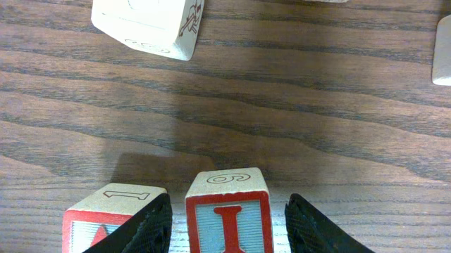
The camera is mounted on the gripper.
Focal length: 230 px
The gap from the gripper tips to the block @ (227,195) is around 0.02 metres.
